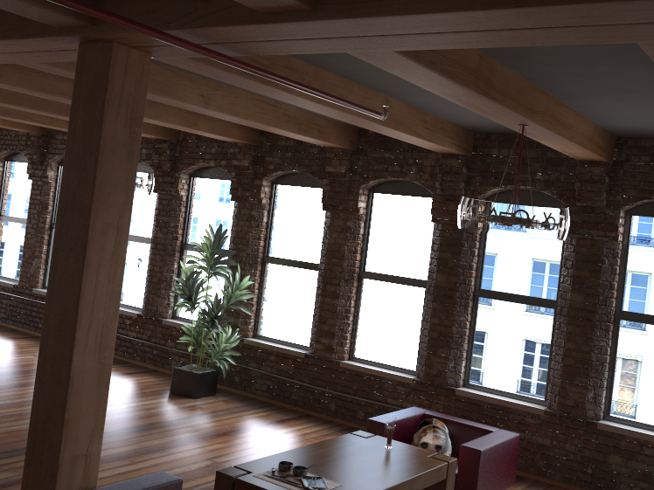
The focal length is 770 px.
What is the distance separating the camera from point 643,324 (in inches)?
286

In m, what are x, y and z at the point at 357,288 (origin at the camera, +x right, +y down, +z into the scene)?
(0.35, 0.51, 9.09)

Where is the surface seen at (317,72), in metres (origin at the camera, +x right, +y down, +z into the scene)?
(-0.07, -1.29, 5.77)

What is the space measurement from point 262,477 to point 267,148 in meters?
5.39

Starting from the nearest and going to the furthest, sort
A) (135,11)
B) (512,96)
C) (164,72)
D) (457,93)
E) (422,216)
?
(135,11)
(457,93)
(512,96)
(164,72)
(422,216)

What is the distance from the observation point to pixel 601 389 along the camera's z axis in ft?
24.2

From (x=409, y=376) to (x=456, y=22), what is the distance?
599 centimetres

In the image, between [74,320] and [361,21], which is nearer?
[361,21]

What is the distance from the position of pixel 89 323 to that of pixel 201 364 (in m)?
5.31

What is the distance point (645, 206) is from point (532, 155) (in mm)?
1185

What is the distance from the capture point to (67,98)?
7442 mm

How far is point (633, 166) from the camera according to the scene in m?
7.18

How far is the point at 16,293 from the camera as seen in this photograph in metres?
12.6

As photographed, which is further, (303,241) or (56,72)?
(303,241)

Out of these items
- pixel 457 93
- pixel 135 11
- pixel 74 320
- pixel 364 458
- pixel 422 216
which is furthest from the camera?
pixel 422 216

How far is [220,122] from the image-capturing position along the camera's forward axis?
30.1ft

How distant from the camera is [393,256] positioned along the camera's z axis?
29.1ft

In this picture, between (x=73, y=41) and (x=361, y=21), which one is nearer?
(x=361, y=21)

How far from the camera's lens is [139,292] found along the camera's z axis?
11203 mm

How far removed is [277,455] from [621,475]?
3.50m

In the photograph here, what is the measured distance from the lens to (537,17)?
2.86 metres

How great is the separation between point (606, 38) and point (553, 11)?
1.28 ft

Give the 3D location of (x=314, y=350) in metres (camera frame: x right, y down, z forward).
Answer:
(-0.15, 1.24, 9.20)
